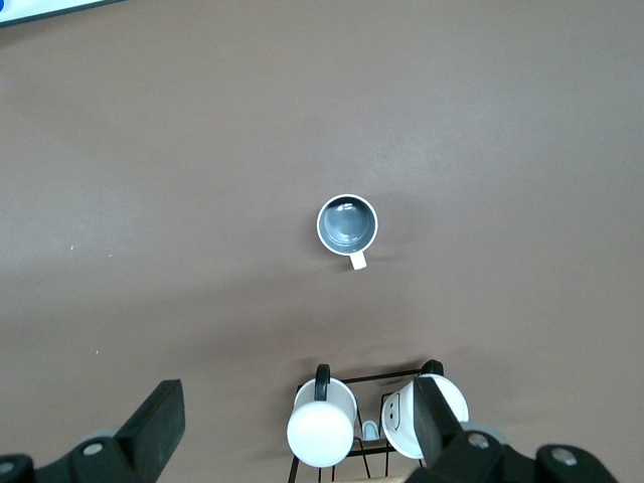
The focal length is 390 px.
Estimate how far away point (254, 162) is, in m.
0.624
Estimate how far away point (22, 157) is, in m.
0.648
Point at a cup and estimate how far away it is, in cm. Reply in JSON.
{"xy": [348, 222], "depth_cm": 61.3}
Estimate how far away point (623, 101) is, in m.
0.577
